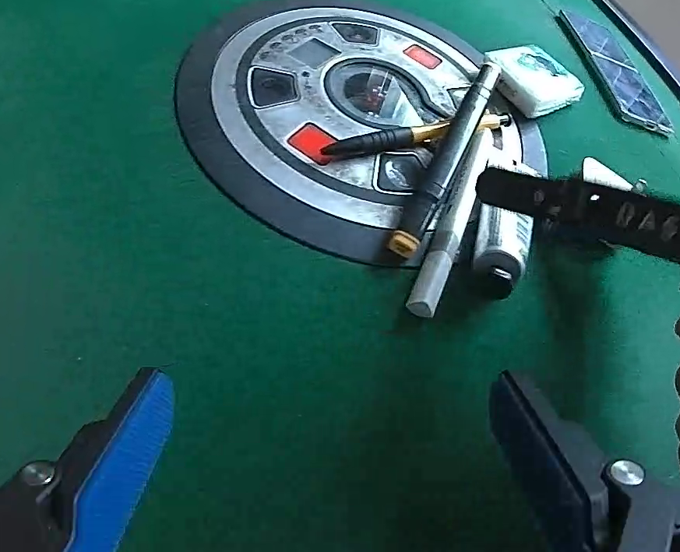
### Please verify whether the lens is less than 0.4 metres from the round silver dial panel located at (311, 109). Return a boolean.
True

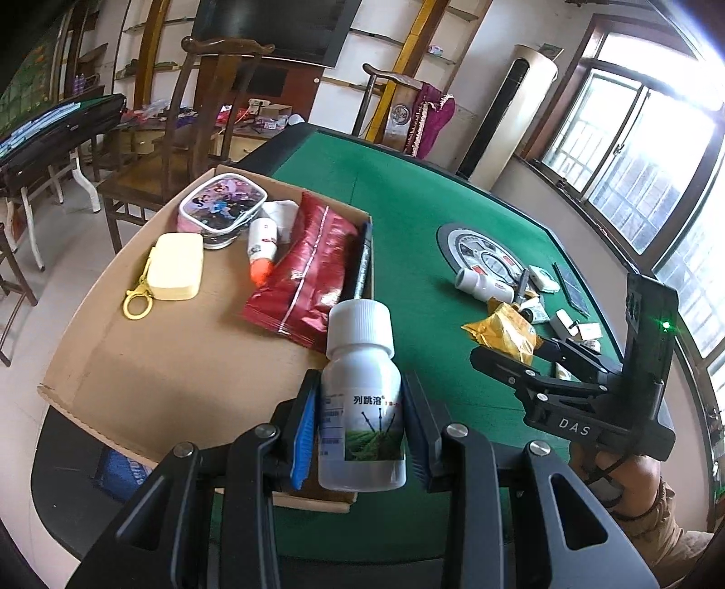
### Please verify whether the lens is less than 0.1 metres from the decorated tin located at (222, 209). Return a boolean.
False

